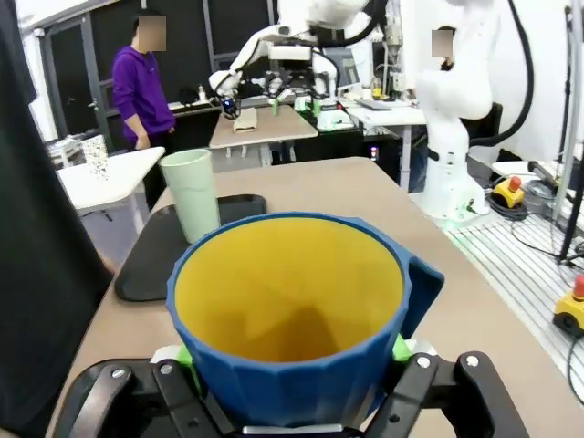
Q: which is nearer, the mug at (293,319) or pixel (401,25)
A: The mug at (293,319)
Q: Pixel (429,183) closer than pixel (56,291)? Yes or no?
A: No
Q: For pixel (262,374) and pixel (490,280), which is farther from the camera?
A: Pixel (490,280)
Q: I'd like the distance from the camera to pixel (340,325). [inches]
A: 5.5 inches
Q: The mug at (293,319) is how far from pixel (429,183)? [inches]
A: 31.5 inches
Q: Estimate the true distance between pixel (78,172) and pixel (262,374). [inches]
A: 57.7 inches
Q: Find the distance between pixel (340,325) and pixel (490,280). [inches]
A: 24.9 inches
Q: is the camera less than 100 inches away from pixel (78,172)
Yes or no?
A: Yes
